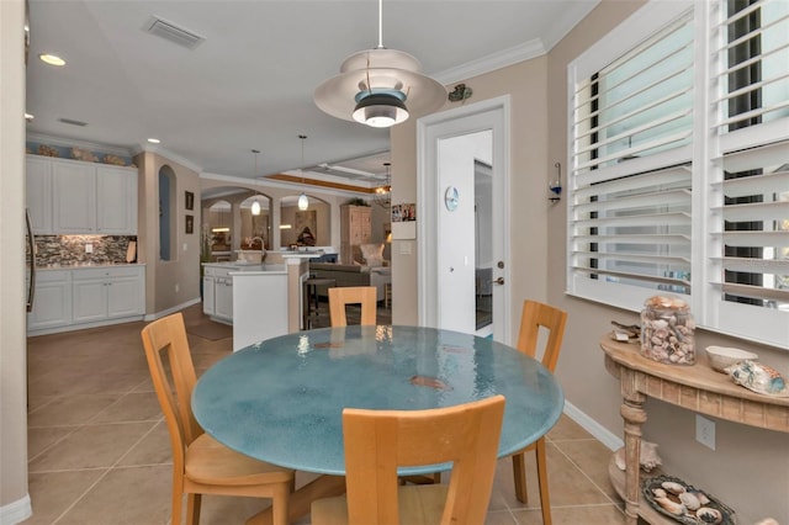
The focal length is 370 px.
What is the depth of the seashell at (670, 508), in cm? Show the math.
Edge pixels: (654, 499), (682, 512)
Actual size ≈ 12.3 cm
Apparent size = √((682 − 654)² + (512 − 499)²) = 31 px
Depth = focal length × actual size / apparent size = 370 × 12.3 / 31 = 146.8 cm
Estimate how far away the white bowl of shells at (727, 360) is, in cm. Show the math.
Edge pixels: (705, 351), (757, 357)
Actual size ≈ 18.9 cm
Apparent size = √((757 − 705)² + (357 − 351)²) = 52 px
Depth = focal length × actual size / apparent size = 370 × 18.9 / 52 = 134.5 cm
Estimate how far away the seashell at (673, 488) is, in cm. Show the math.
Edge pixels: (662, 482), (684, 492)
Actual size ≈ 10.1 cm
Apparent size = √((684 − 662)² + (492 − 482)²) = 24 px
Depth = focal length × actual size / apparent size = 370 × 10.1 / 24 = 155.7 cm
